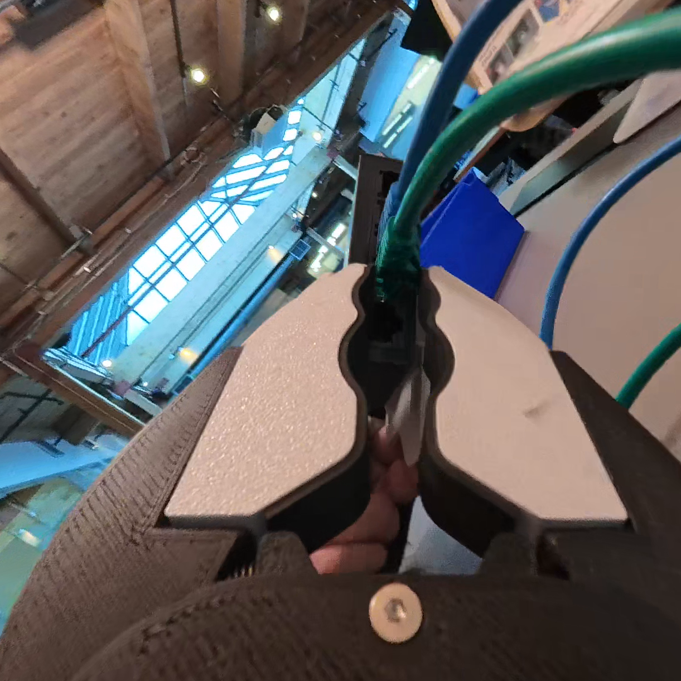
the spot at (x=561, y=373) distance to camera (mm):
84
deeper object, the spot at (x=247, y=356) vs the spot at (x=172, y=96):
spot at (x=172, y=96)
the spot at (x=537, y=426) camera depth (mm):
75
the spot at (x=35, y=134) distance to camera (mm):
3778
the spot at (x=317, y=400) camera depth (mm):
85
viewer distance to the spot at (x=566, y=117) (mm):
1817
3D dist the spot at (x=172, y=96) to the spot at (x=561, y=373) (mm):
5708
